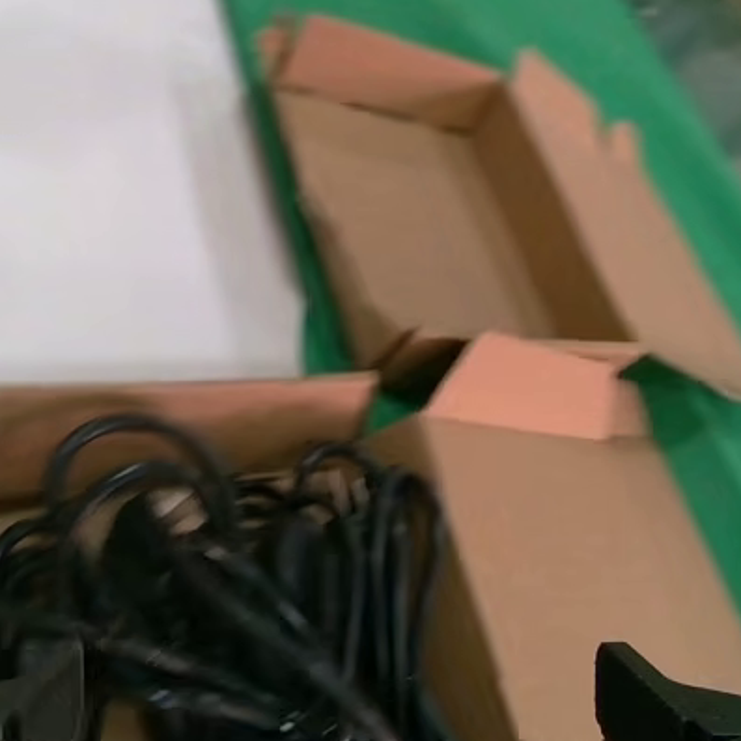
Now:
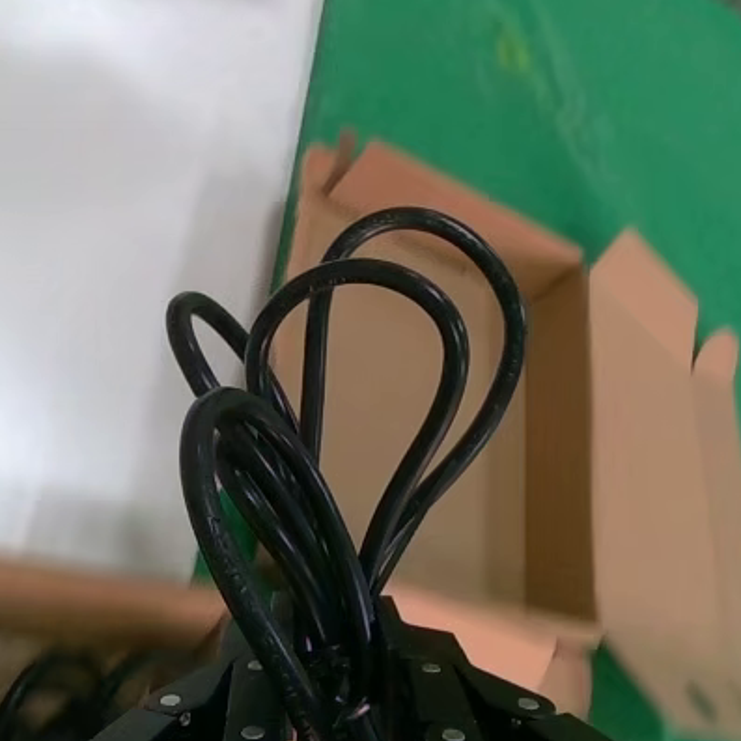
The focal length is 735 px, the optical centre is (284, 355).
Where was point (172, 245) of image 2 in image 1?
[170, 146]
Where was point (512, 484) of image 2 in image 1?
[518, 272]
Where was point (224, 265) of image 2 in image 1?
[220, 154]
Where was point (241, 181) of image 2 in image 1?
[201, 85]
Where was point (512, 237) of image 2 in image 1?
[441, 71]
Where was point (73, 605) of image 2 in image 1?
[246, 417]
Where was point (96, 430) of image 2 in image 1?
[178, 306]
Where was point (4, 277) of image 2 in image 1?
[44, 201]
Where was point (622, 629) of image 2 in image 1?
[654, 343]
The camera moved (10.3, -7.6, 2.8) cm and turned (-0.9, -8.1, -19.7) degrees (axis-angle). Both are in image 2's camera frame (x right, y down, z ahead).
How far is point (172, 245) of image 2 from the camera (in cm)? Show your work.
Match in image 1: (170, 146)
Lens distortion: small
Without the rotation = (170, 146) rotated by (0.9, 8.1, 19.7) degrees = (351, 126)
Shift in x = 351 − 172 = 179 px
Pixels from centre = 351 − 284 = 67 px
Depth = (focal length × move right − pixels from centre × move ahead) / shift = (735 × 10.3 − 67 × 2.8) / 179 = (7570.5 − 187.6) / 179 = 7382.9 / 179 = 41.2 cm
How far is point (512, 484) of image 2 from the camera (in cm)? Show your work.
Match in image 1: (518, 272)
Lens distortion: small
Without the rotation = (518, 272) rotated by (0.9, 8.1, 19.7) degrees = (655, 363)
Shift in x = 655 − 512 = 143 px
Pixels from centre = 655 − 284 = 371 px
Depth = (focal length × move right − pixels from centre × move ahead) / shift = (735 × 10.3 − 371 × 2.8) / 143 = (7570.5 − 1038.8) / 143 = 6531.7 / 143 = 45.7 cm
